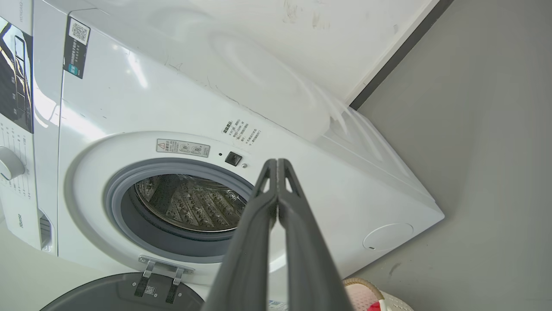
Estimate the camera's range to the spot at pixel (x=483, y=42). Reply in plain English. Relative to the camera, the spot at pixel (x=483, y=42) sits at a depth of 0.551 metres.
Camera-to-spot at pixel (x=333, y=97) range? Reply in plain English. The distance from the camera to the spot at pixel (x=333, y=97) is 0.795 metres.
I need to know if the spot at pixel (x=373, y=188) is closer than 0.5 metres to the camera. Yes.
distance from camera to the spot at pixel (x=307, y=14)? Reply in plain English. The spot at pixel (x=307, y=14) lies at roughly 0.743 metres from the camera.
How much distance lies between the spot at pixel (x=483, y=42) and the spot at pixel (x=333, y=97), point to point? Reply in plain English. Going straight from the spot at pixel (x=483, y=42) to the spot at pixel (x=333, y=97) covers 0.439 metres.
What's the camera's distance to the spot at pixel (x=509, y=90)? Reply in plain English. The picture puts the spot at pixel (x=509, y=90) at a depth of 0.454 metres.
